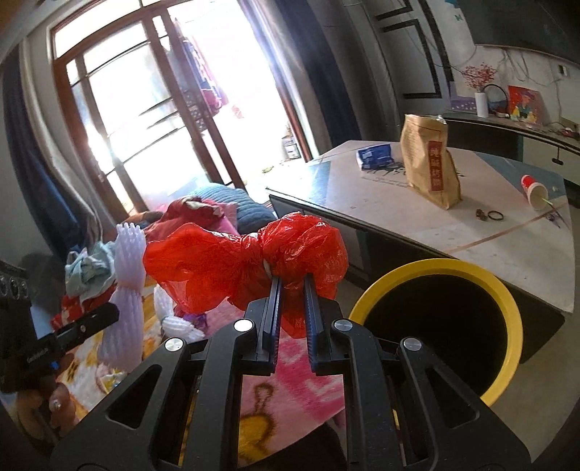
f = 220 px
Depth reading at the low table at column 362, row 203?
roughly 700 mm
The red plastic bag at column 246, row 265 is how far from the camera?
roughly 132 mm
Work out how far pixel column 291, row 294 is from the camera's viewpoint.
roughly 114 mm
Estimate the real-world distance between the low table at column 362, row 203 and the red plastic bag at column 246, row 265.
roughly 635 mm
